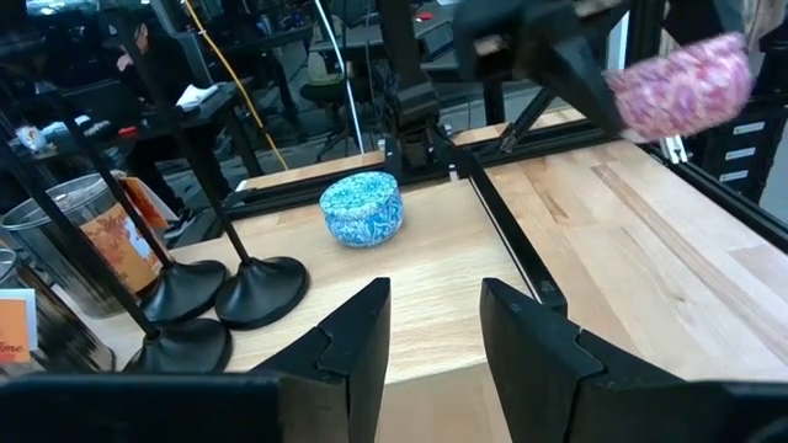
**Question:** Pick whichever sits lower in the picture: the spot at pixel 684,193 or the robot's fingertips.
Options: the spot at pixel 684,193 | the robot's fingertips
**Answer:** the robot's fingertips

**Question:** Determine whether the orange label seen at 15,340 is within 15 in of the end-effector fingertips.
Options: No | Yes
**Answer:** Yes

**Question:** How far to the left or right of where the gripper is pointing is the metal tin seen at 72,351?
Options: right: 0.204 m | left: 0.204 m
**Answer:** left: 0.204 m

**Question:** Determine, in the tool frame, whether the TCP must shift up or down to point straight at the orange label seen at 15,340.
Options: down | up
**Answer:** down

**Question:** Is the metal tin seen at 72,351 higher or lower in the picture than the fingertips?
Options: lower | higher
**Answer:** lower

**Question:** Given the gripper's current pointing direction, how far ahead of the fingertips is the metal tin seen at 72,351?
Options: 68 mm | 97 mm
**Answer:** 97 mm

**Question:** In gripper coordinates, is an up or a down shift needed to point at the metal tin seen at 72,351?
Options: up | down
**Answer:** down

